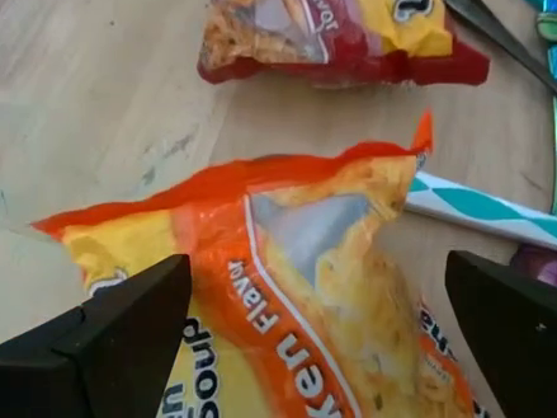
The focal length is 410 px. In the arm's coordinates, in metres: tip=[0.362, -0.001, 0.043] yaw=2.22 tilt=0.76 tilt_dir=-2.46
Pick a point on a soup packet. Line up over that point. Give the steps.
Soup packet: pixel (300, 277)
Going straight down, the gripper lands at: (315, 264)
Offset right in the picture ~ -0.004 m
Offset up in the picture ~ -0.006 m
Picture right, in the arm's axes = (cos(yaw), sin(yaw)) = (cos(2.22), sin(2.22)) = (-0.605, 0.797)
Picture up, in the arm's axes = (-sin(yaw), cos(yaw)) = (-0.797, -0.605)
Move = offset right * picture right + offset up * picture up = -0.004 * (-0.605, 0.797) + (-0.006) * (-0.797, -0.605) = (0.007, 0.000) m
New position = tip + move = (0.362, -0.001) + (0.007, 0.000) = (0.369, -0.001) m
Length of the move = sqrt(0.007**2 + 0.000**2) = 0.007 m
Lined up already (within 0.02 m)? 0.007 < 0.02, so yes
